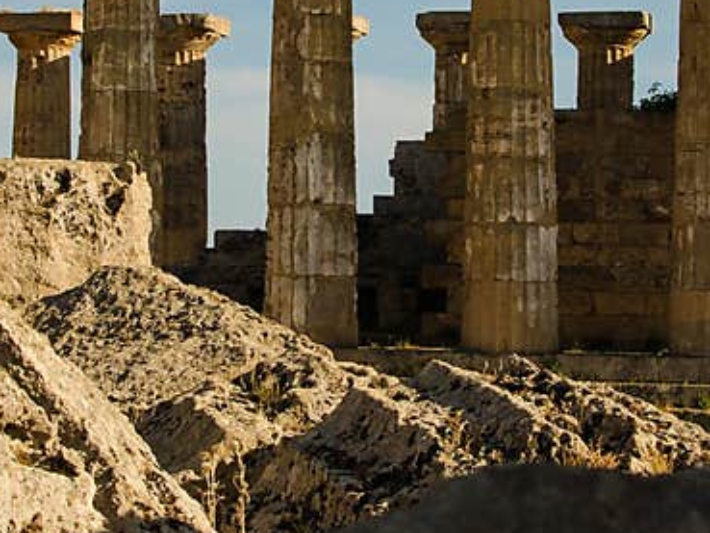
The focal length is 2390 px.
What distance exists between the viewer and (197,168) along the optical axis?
1322 inches

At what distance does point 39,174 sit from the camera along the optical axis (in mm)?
12880

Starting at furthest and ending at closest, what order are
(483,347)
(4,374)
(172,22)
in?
(172,22) > (483,347) > (4,374)

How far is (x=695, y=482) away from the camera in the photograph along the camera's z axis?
3930 mm

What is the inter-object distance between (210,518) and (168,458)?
59 cm

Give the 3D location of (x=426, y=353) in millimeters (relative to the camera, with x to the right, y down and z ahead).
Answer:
(723, 880, 24259)

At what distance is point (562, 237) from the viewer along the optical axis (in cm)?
2834

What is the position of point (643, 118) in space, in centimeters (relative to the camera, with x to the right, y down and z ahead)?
(347, -178, 2875)

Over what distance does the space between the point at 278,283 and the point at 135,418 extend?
49.1 ft

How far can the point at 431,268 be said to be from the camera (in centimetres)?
2858

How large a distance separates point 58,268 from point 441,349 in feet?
40.0

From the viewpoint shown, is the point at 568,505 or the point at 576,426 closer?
the point at 568,505

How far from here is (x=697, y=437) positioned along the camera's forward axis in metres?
9.95

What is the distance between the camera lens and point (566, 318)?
2830cm

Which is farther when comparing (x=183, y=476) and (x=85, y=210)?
(x=85, y=210)

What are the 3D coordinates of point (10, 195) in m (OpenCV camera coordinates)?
(-1.81, -0.37, 12.54)

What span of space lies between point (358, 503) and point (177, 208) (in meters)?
24.5

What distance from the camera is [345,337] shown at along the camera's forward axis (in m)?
24.8

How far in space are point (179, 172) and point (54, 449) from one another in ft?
85.5

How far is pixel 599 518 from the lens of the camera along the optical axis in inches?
150

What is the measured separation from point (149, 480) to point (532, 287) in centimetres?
1697

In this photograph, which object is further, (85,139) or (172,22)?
(172,22)

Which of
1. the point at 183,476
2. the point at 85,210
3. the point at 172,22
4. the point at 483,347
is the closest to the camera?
the point at 183,476
